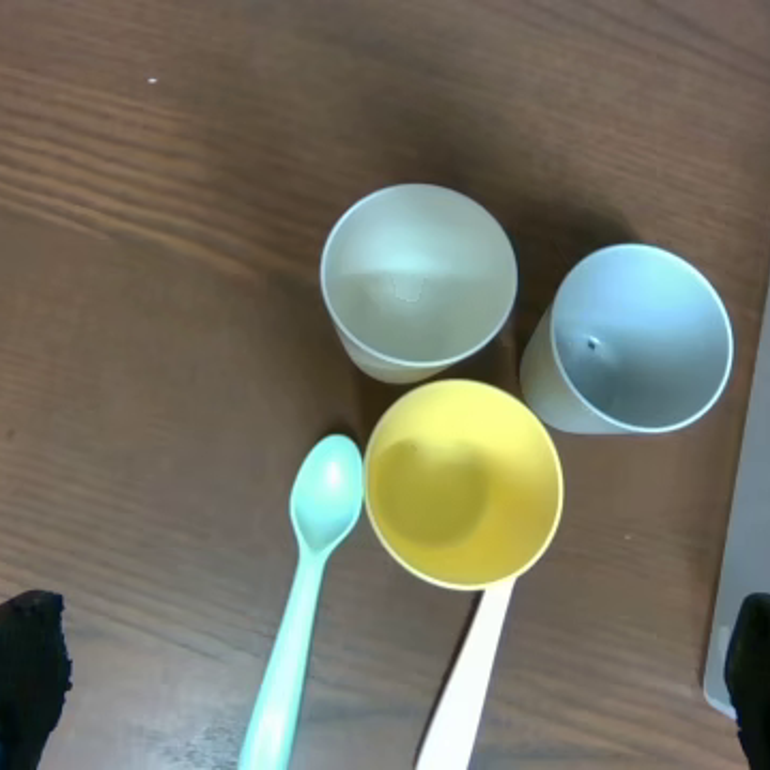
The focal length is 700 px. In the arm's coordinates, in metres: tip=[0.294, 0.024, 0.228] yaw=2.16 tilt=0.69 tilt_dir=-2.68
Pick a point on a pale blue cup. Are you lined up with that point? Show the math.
Pale blue cup: pixel (629, 339)
Spot straight below the gripper: (327, 573)
Error right in the image ≈ 0.144 m
Error up in the image ≈ 0.112 m
Image right, in the arm's axes = (cos(yaw), sin(yaw)) = (cos(2.16), sin(2.16)) = (-0.556, 0.831)
Image up, in the arm's axes = (-sin(yaw), cos(yaw)) = (-0.831, -0.556)
Move = error right × image right + error up × image up = 0.144 × (-0.556, 0.831) + 0.112 × (-0.831, -0.556) = (-0.173, 0.057) m
Goal = tip + move = (0.294, 0.024) + (-0.173, 0.057) = (0.121, 0.081) m
Distance to move = √((-0.173)² + 0.057²) = 0.182 m
Lined up (within 0.02 m)? 0.182 ≥ 0.02, so no
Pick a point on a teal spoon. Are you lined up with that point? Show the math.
Teal spoon: pixel (309, 578)
Spot straight below the gripper: (327, 573)
Error right in the image ≈ -0.009 m
Error up in the image ≈ -0.002 m
Image right, in the arm's axes = (cos(yaw), sin(yaw)) = (cos(2.16), sin(2.16)) = (-0.556, 0.831)
Image up, in the arm's axes = (-sin(yaw), cos(yaw)) = (-0.831, -0.556)
Move = error right × image right + error up × image up = -0.009 × (-0.556, 0.831) + (-0.002) × (-0.831, -0.556) = (0.007, -0.006) m
Goal = tip + move = (0.294, 0.024) + (0.007, -0.006) = (0.301, 0.018) m
Distance to move = √(0.007² + (-0.006)²) = 0.009 m
Lined up (within 0.02 m)? 0.009 < 0.02, so yes
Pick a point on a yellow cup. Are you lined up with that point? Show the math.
Yellow cup: pixel (463, 486)
Spot straight below the gripper: (327, 573)
Error right in the image ≈ 0.063 m
Error up in the image ≈ 0.041 m
Image right, in the arm's axes = (cos(yaw), sin(yaw)) = (cos(2.16), sin(2.16)) = (-0.556, 0.831)
Image up, in the arm's axes = (-sin(yaw), cos(yaw)) = (-0.831, -0.556)
Move = error right × image right + error up × image up = 0.063 × (-0.556, 0.831) + 0.041 × (-0.831, -0.556) = (-0.069, 0.030) m
Goal = tip + move = (0.294, 0.024) + (-0.069, 0.030) = (0.225, 0.054) m
Distance to move = √((-0.069)² + 0.030²) = 0.075 m
Lined up (within 0.02 m)? 0.075 ≥ 0.02, so no
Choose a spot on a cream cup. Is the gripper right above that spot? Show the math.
Cream cup: pixel (420, 281)
Spot straight below the gripper: (327, 573)
Error right in the image ≈ 0.040 m
Error up in the image ≈ 0.138 m
Image right, in the arm's axes = (cos(yaw), sin(yaw)) = (cos(2.16), sin(2.16)) = (-0.556, 0.831)
Image up, in the arm's axes = (-sin(yaw), cos(yaw)) = (-0.831, -0.556)
Move = error right × image right + error up × image up = 0.040 × (-0.556, 0.831) + 0.138 × (-0.831, -0.556) = (-0.137, -0.043) m
Goal = tip + move = (0.294, 0.024) + (-0.137, -0.043) = (0.157, -0.019) m
Distance to move = √((-0.137)² + (-0.043)²) = 0.144 m
Lined up (within 0.02 m)? 0.144 ≥ 0.02, so no
